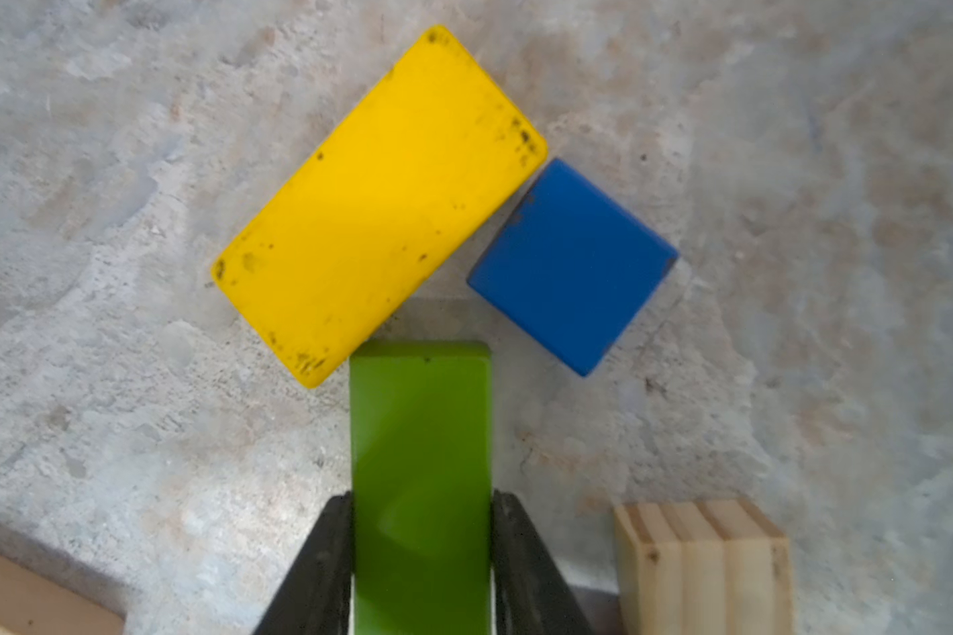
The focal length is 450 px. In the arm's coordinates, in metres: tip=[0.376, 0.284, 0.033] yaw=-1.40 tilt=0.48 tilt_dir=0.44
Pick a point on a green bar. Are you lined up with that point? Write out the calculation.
Green bar: at (420, 442)
Where the gripper would land: (416, 524)
Offset right in the image: about 0.001 m
Offset up in the image: about 0.016 m
Image right, in the arm's axes = (cos(yaw), sin(yaw)) = (cos(-1.40), sin(-1.40)) = (0.170, -0.985)
Image up, in the arm's axes = (-sin(yaw), cos(yaw)) = (0.985, 0.170)
Move = offset right * image right + offset up * image up = 0.001 * (0.170, -0.985) + 0.016 * (0.985, 0.170) = (0.016, 0.002) m
Target = tip + move = (0.376, 0.284) + (0.016, 0.002) = (0.392, 0.286) m
Distance to move = sqrt(0.016^2 + 0.002^2) = 0.016 m
Lined up (within 0.02 m)? 0.016 < 0.02, so yes
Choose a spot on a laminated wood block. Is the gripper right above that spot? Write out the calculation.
Laminated wood block: at (704, 568)
Where the gripper would land: (416, 524)
Offset right in the image: about 0.058 m
Offset up in the image: about -0.006 m
Image right, in the arm's axes = (cos(yaw), sin(yaw)) = (cos(-1.40), sin(-1.40)) = (0.170, -0.985)
Image up, in the arm's axes = (-sin(yaw), cos(yaw)) = (0.985, 0.170)
Move = offset right * image right + offset up * image up = 0.058 * (0.170, -0.985) + (-0.006) * (0.985, 0.170) = (0.004, -0.058) m
Target = tip + move = (0.376, 0.284) + (0.004, -0.058) = (0.380, 0.226) m
Distance to move = sqrt(0.004^2 + (-0.058)^2) = 0.058 m
Lined up (within 0.02 m)? 0.058 >= 0.02, so no
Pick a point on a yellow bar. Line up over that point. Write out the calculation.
Yellow bar: at (380, 206)
Where the gripper would land: (416, 524)
Offset right in the image: about -0.004 m
Offset up in the image: about 0.060 m
Image right, in the arm's axes = (cos(yaw), sin(yaw)) = (cos(-1.40), sin(-1.40)) = (0.170, -0.985)
Image up, in the arm's axes = (-sin(yaw), cos(yaw)) = (0.985, 0.170)
Move = offset right * image right + offset up * image up = -0.004 * (0.170, -0.985) + 0.060 * (0.985, 0.170) = (0.058, 0.014) m
Target = tip + move = (0.376, 0.284) + (0.058, 0.014) = (0.434, 0.298) m
Distance to move = sqrt(0.058^2 + 0.014^2) = 0.060 m
Lined up already (within 0.02 m)? 0.060 >= 0.02, so no
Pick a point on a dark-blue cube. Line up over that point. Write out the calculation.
Dark-blue cube: at (571, 264)
Where the gripper would land: (416, 524)
Offset right in the image: about 0.031 m
Offset up in the image: about 0.050 m
Image right, in the arm's axes = (cos(yaw), sin(yaw)) = (cos(-1.40), sin(-1.40)) = (0.170, -0.985)
Image up, in the arm's axes = (-sin(yaw), cos(yaw)) = (0.985, 0.170)
Move = offset right * image right + offset up * image up = 0.031 * (0.170, -0.985) + 0.050 * (0.985, 0.170) = (0.055, -0.022) m
Target = tip + move = (0.376, 0.284) + (0.055, -0.022) = (0.431, 0.262) m
Distance to move = sqrt(0.055^2 + (-0.022)^2) = 0.059 m
Lined up already (within 0.02 m)? 0.059 >= 0.02, so no
